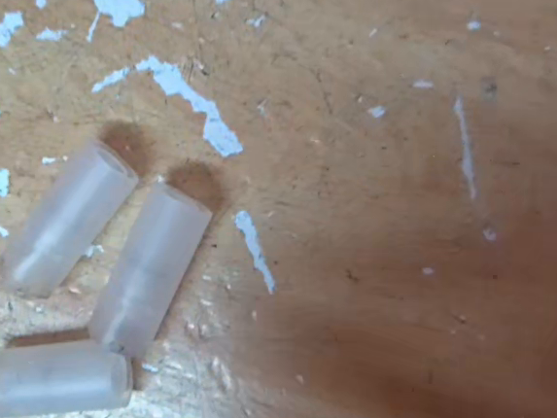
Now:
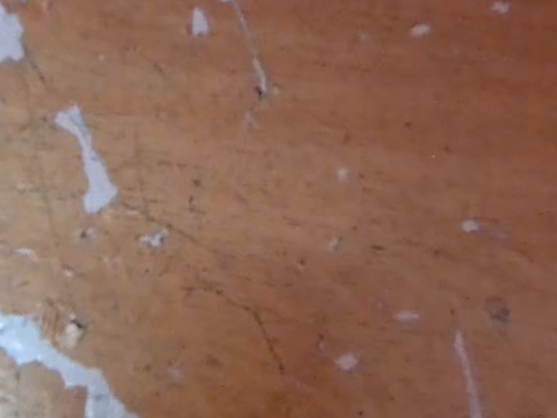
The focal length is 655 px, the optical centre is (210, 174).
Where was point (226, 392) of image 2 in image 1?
[293, 124]
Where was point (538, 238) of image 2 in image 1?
[524, 37]
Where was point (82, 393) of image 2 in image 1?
[203, 116]
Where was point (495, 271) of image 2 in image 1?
[489, 58]
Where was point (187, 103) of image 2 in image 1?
out of view
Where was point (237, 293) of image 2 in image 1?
[306, 60]
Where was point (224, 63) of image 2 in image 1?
out of view
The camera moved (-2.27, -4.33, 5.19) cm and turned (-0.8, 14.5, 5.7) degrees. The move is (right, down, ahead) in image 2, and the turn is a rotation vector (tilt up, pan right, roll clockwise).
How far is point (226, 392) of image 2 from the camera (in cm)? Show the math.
Same point in image 1: (293, 124)
Lens distortion: small, but non-square pixels can throw off triangulation
Depth ≈ 9.8 cm
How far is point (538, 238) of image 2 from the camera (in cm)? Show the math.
Same point in image 1: (524, 37)
Lens distortion: small, but non-square pixels can throw off triangulation
Depth ≈ 9.9 cm
